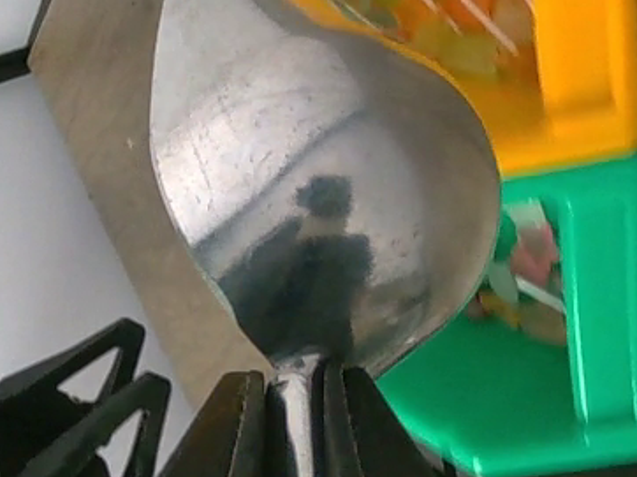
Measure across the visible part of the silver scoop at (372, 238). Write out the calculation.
Actual size: about 4.3 cm
Edge pixels: (210, 280), (498, 207)
Size in pixels = sqrt((498 - 210)^2 + (280 - 207)^2) = 297 px
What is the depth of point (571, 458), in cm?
24.9
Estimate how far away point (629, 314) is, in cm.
22.9
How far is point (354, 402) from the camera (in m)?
0.080
